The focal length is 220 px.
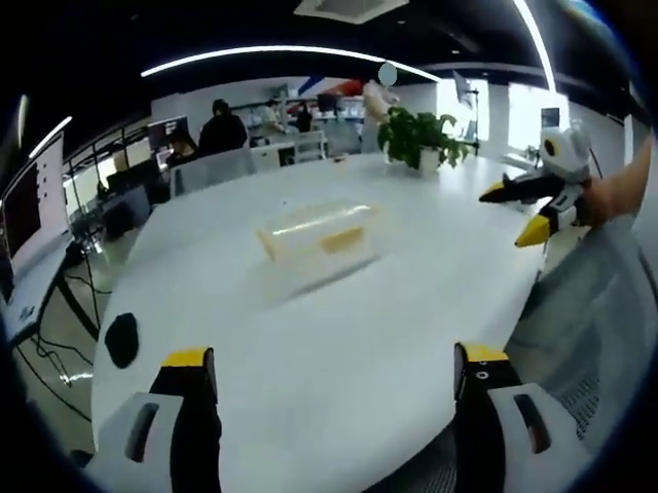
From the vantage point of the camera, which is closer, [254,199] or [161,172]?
[254,199]

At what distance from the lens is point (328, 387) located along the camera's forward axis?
0.177 metres

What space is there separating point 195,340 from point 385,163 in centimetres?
108.0

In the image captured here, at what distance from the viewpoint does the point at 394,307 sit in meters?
0.260

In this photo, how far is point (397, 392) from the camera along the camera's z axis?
165 millimetres

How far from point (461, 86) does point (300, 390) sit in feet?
8.169

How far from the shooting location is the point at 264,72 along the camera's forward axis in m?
3.461

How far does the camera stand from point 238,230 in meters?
0.474

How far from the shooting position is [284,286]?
306 mm

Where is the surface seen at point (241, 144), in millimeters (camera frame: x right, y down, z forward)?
(-1033, -1143, 2067)

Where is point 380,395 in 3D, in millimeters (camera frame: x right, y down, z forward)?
(43, 137, 165)

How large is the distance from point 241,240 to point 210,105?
4922 millimetres

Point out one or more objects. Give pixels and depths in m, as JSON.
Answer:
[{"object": "white table", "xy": [340, 339], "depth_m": 0.225}]

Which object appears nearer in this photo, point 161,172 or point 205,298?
point 205,298

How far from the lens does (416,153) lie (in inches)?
29.32

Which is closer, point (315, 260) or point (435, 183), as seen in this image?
point (315, 260)

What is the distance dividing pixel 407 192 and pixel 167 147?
3.019 metres

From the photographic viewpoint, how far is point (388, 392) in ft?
0.547
